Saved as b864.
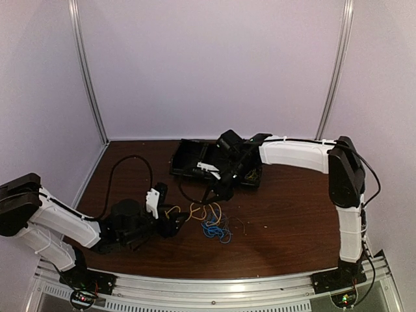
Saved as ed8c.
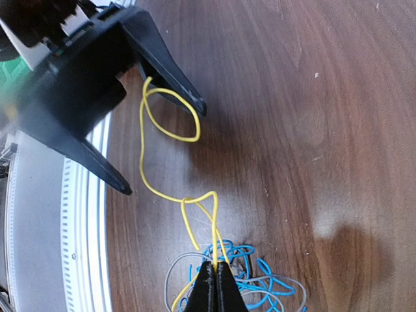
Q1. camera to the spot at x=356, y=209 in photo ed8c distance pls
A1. Around 15.7cm.

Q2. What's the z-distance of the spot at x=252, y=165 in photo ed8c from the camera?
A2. Around 20.7cm.

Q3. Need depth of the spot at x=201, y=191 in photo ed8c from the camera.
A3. Around 22.2cm.

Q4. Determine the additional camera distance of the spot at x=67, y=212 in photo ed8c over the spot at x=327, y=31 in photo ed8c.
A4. Around 10.4cm.

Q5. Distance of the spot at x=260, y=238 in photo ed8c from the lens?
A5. Around 18.6cm.

